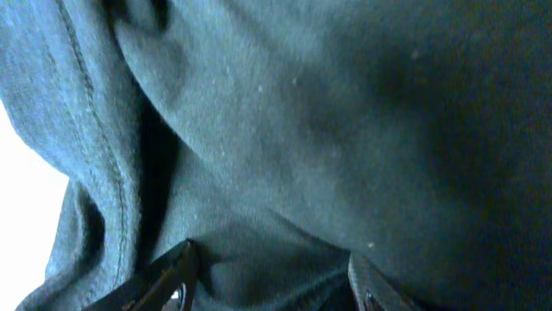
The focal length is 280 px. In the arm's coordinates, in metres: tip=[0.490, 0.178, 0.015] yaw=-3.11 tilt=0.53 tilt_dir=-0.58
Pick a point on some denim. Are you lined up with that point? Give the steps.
Denim: pixel (316, 143)
Spot straight below the gripper: (272, 257)
Error right in the picture ≈ 0.015 m
Error up in the picture ≈ 0.040 m
Picture right, in the arm's axes = (cos(yaw), sin(yaw)) = (cos(-3.11), sin(-3.11)) = (-1.000, -0.032)
Picture up, in the arm's axes = (-sin(yaw), cos(yaw)) = (0.032, -1.000)
Move = error right × picture right + error up × picture up = 0.015 × (-1.000, -0.032) + 0.040 × (0.032, -1.000) = (-0.014, -0.040) m
New position = tip + move = (0.490, 0.178) + (-0.014, -0.040) = (0.476, 0.138) m
Length of the move = √((-0.014)² + (-0.040)²) = 0.042 m
Lined up (within 0.02 m)? 0.042 ≥ 0.02, so no
